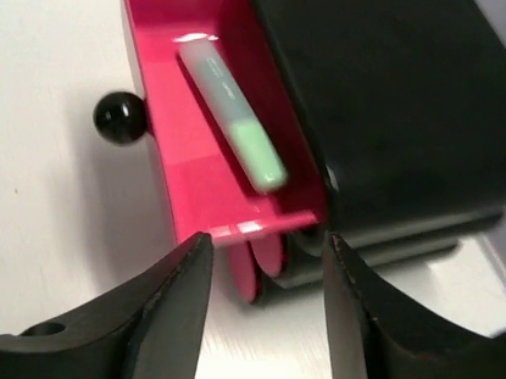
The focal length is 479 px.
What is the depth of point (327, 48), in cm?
28.7
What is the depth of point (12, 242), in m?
0.351
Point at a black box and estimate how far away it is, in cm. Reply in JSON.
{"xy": [408, 88], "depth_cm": 29.2}
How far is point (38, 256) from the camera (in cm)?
35.3
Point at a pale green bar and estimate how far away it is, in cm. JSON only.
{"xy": [236, 119], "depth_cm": 28.4}
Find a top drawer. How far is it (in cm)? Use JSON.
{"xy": [159, 76], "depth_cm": 30.5}
